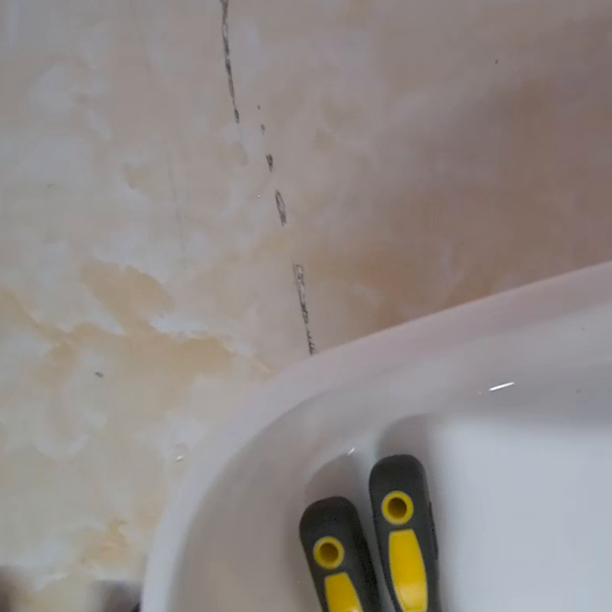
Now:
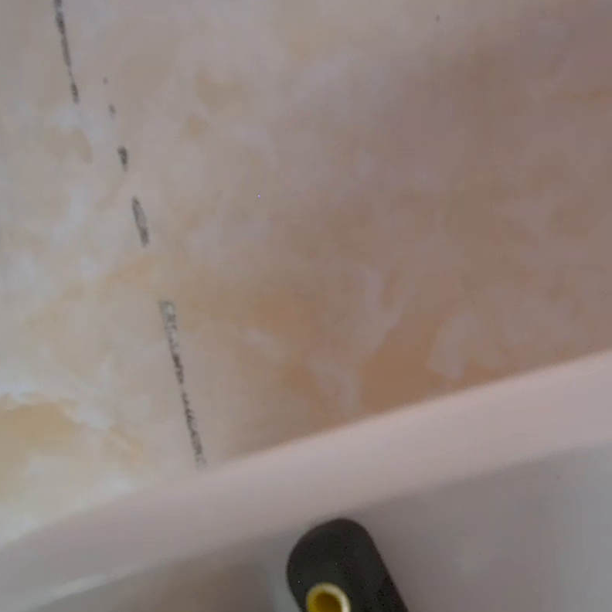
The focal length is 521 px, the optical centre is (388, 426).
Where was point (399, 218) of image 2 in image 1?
[466, 204]
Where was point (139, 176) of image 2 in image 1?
[281, 175]
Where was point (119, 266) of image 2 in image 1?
[264, 239]
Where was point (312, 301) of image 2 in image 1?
[402, 264]
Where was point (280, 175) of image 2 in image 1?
[381, 174]
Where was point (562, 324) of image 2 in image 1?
[583, 280]
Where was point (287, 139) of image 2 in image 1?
[387, 148]
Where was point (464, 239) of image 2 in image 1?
[513, 218]
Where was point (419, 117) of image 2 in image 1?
[481, 132]
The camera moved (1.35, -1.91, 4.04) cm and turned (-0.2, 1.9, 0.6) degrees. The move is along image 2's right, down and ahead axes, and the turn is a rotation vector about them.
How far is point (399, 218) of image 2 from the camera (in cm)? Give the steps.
Match in image 1: (466, 204)
Lens distortion: small, but non-square pixels can throw off triangulation
Estimated depth ~ 10.0 cm
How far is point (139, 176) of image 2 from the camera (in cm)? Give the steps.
Match in image 1: (281, 175)
Lens distortion: small, but non-square pixels can throw off triangulation
Estimated depth ~ 10.1 cm
